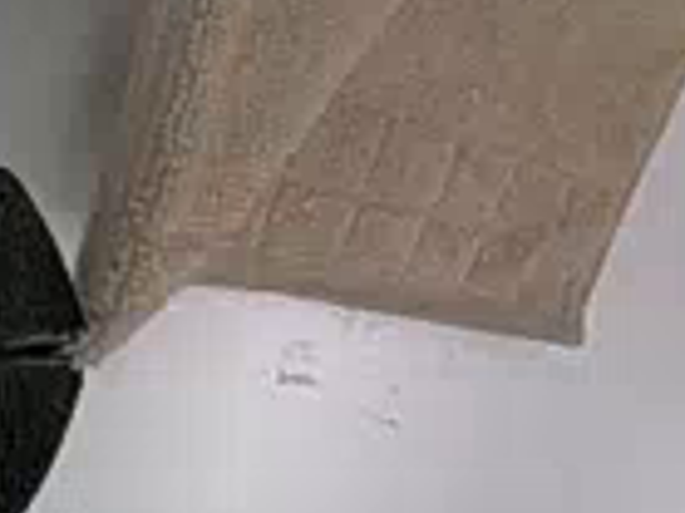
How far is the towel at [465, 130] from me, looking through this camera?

36.5 cm

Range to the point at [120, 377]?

35.5 cm

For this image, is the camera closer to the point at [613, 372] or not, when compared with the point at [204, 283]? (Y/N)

N

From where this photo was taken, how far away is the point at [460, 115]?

36.1 cm

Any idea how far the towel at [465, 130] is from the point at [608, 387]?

16.3 cm

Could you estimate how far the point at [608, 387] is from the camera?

46.7 cm

